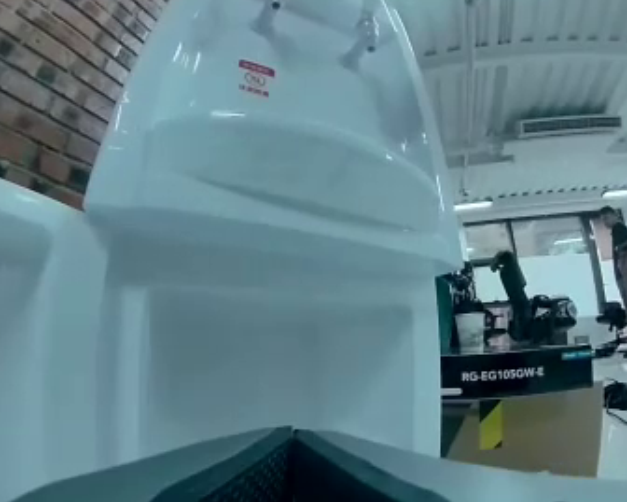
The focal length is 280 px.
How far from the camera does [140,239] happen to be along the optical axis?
0.501ft

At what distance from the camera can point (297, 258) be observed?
206mm

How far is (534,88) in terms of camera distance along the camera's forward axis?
2500 mm

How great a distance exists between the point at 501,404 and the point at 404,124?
56.9 cm

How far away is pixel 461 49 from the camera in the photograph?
224.6cm

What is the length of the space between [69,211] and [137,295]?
0.062 meters

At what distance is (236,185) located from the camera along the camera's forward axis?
15.7 centimetres

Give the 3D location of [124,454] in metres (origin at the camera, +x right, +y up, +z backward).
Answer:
(-0.111, -0.118, -0.120)

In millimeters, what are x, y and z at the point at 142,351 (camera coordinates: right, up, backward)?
(-102, -59, -145)

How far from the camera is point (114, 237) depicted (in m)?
0.140

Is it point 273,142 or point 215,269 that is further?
point 215,269

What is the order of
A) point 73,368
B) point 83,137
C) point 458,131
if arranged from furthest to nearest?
point 458,131
point 83,137
point 73,368

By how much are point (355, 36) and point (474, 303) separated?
634 millimetres

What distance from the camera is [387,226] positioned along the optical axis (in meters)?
0.207

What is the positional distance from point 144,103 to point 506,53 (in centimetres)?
324.9

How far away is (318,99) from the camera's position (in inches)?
10.42

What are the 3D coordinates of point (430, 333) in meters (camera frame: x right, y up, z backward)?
(0.116, -0.080, -0.262)

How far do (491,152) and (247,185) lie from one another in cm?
411.8

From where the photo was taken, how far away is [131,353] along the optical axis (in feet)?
0.458

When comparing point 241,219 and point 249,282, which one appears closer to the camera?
point 241,219

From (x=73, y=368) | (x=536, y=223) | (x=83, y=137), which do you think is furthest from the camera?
(x=536, y=223)

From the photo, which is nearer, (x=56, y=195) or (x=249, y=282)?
(x=249, y=282)
